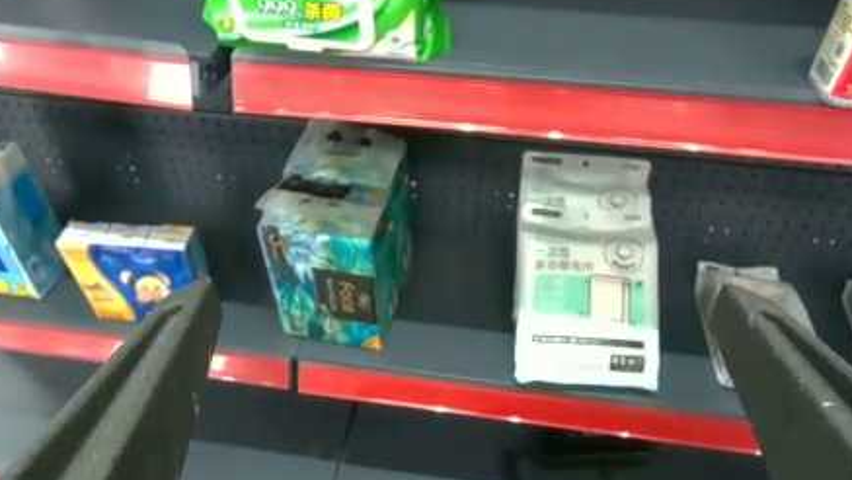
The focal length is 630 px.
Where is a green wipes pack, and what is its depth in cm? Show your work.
Pixel: (303, 10)
Edge pixels: (203, 15), (441, 15)
Apparent size = 441 − 203 = 238 px
True size ≈ 19.1 cm
Distance = focal length × true size ÷ apparent size = 630 × 19.1 ÷ 238 = 50.6 cm
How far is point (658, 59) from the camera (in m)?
0.509
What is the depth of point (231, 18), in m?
0.498
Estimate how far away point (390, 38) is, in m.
0.490
